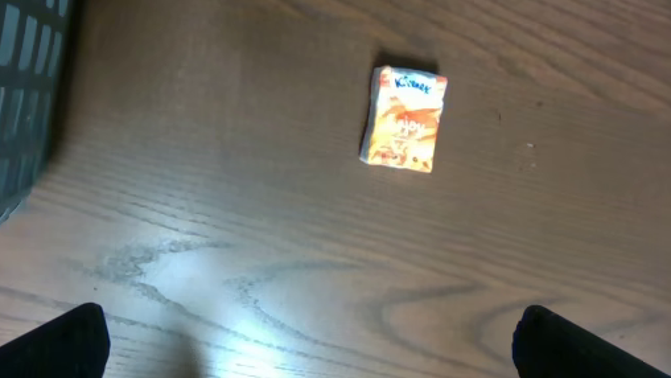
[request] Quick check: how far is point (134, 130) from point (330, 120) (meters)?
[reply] approximately 0.146m
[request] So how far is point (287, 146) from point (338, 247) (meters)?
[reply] approximately 0.092m
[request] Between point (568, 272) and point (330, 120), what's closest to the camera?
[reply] point (330, 120)
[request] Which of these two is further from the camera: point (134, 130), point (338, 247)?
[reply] point (338, 247)
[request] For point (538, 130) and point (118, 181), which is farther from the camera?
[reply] point (538, 130)
